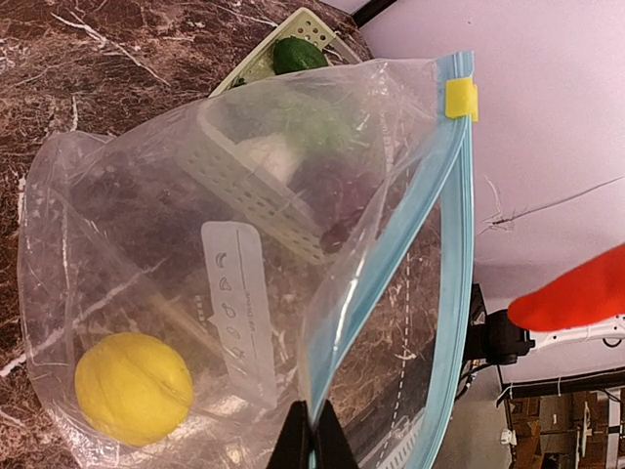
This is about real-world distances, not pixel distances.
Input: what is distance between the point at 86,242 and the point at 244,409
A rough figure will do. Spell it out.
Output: Nineteen centimetres.
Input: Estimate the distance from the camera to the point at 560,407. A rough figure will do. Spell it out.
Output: Two hundred sixty-six centimetres.
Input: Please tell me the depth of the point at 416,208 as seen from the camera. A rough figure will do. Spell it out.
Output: Ten centimetres.
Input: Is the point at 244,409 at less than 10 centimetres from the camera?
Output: No.
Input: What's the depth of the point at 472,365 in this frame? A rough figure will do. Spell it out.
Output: Fifty-four centimetres.
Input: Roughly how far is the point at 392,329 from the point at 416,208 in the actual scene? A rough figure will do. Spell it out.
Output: Thirty-eight centimetres.
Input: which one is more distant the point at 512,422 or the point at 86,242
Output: The point at 512,422.
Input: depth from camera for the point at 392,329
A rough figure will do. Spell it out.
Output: Forty-four centimetres.
